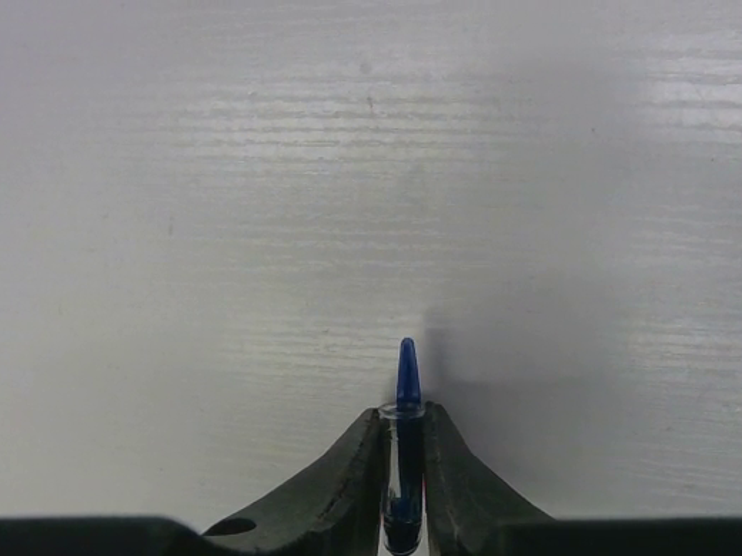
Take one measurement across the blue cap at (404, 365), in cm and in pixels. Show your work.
Physical size ~ 1.6 cm
Edges: (402, 343), (409, 406)
Size in the image = sqrt((409 - 402)**2 + (406 - 343)**2) = 63 px
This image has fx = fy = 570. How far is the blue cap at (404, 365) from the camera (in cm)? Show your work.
Depth = focal length * physical size / size in the image = 570 * 1.6 / 63 = 14.5 cm
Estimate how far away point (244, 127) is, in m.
0.14
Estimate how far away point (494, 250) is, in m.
0.13
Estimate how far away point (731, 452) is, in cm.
13.5
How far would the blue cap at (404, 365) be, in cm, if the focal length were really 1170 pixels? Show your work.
Depth = focal length * physical size / size in the image = 1170 * 1.6 / 63 = 29.7 cm
